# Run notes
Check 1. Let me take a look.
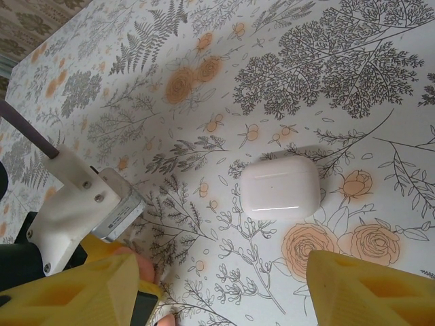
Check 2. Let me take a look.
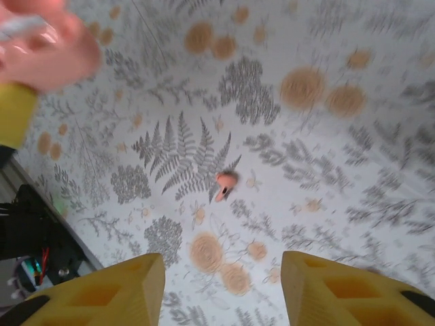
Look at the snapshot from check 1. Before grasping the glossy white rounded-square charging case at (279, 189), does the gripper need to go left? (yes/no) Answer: No
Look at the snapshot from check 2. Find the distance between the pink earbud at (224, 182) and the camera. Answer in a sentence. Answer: From the lens, the pink earbud at (224, 182) is about 269 mm away.
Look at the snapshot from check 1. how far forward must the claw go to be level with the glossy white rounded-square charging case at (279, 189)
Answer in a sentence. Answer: Depth-wise, along the approach, the glossy white rounded-square charging case at (279, 189) lies in front of the fingers by 91 mm.
